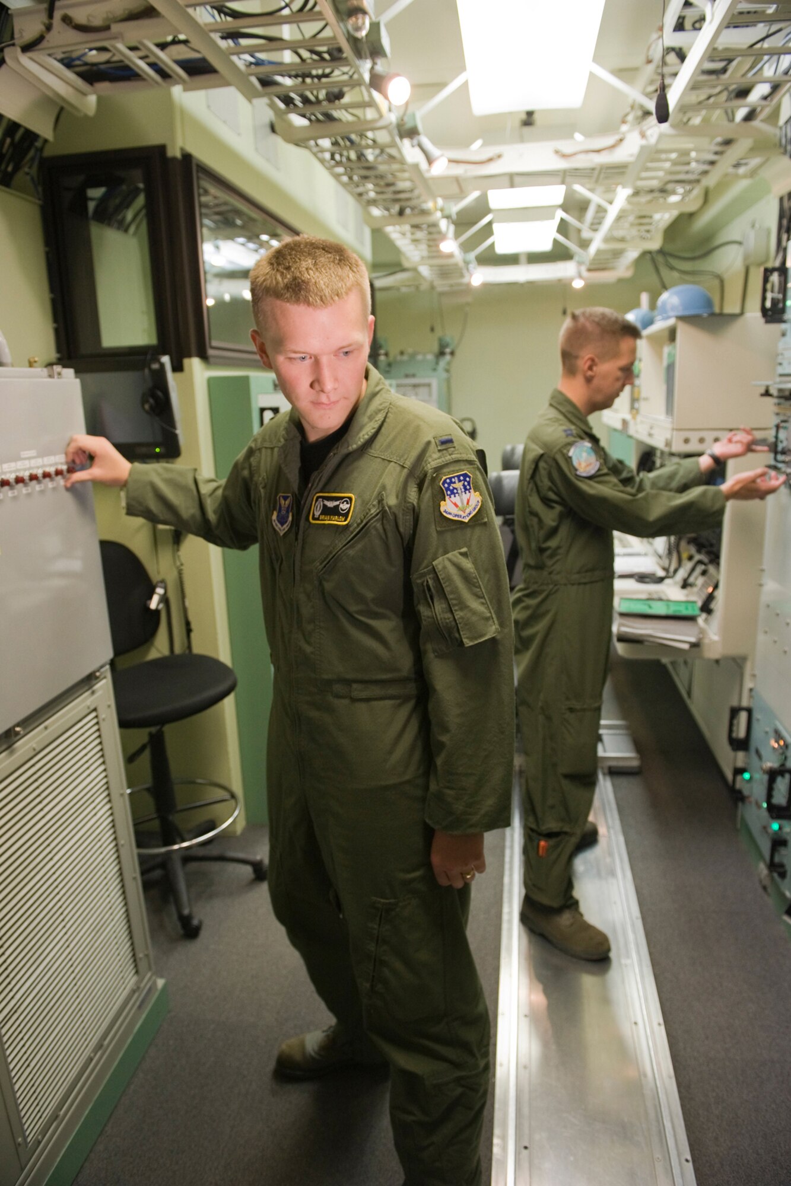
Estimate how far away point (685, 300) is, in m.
3.21
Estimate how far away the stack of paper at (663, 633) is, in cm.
287.5
